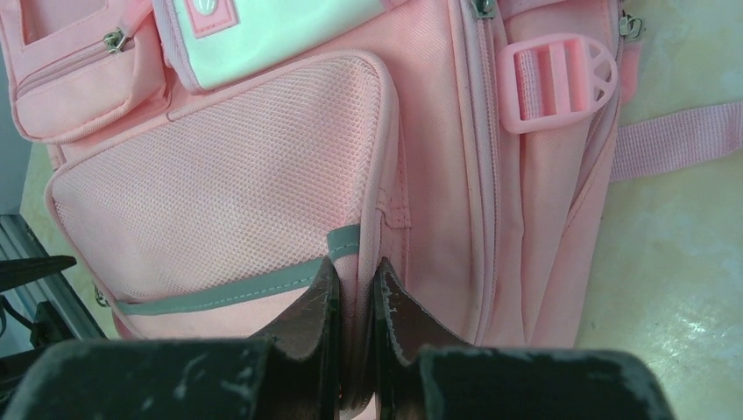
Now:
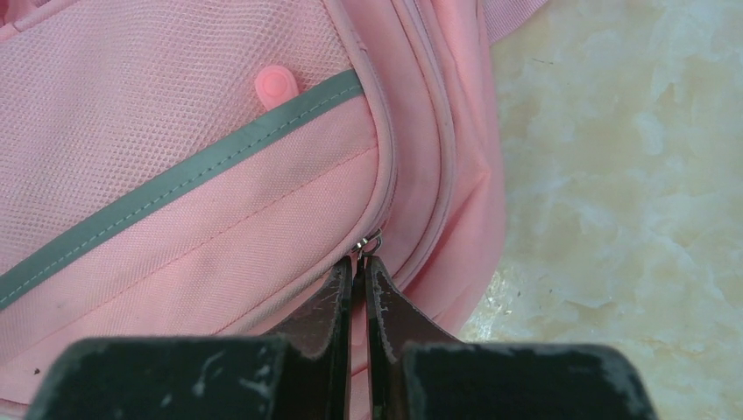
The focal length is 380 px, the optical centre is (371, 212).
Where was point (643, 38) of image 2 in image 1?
out of view
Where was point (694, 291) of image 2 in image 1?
out of view
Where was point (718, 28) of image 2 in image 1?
out of view
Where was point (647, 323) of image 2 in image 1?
out of view
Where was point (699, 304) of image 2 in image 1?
out of view
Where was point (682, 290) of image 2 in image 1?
out of view
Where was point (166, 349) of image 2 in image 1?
on the gripper
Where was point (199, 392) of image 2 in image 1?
on the gripper
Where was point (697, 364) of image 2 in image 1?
out of view
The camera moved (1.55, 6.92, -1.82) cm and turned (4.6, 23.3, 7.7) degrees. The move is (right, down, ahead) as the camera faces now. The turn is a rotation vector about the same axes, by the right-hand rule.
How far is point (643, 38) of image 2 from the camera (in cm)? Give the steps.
Same point in image 1: out of view, so can't triangulate
Estimated depth ≈ 21.8 cm
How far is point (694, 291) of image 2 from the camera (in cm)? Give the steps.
Same point in image 1: out of view, so can't triangulate
Estimated depth ≈ 21.2 cm
